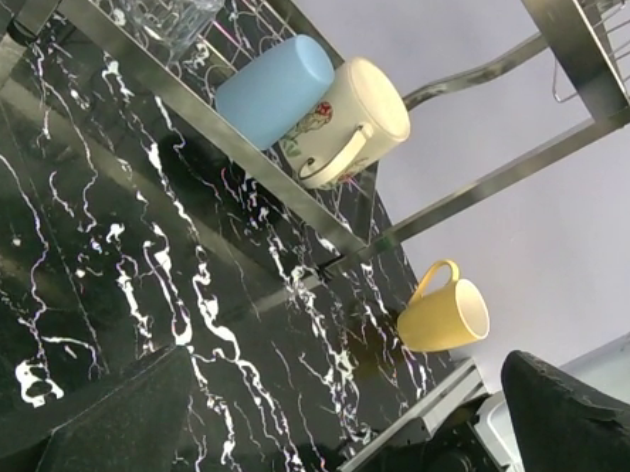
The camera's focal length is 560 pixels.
1. Is the right half of the image free of the yellow mug at (x=447, y=318)?
no
2. If a zoomed-in crop is centered on the light-blue cup and I want it on the yellow mug at (x=447, y=318) instead, which way do I slide the crop, left or right?
right
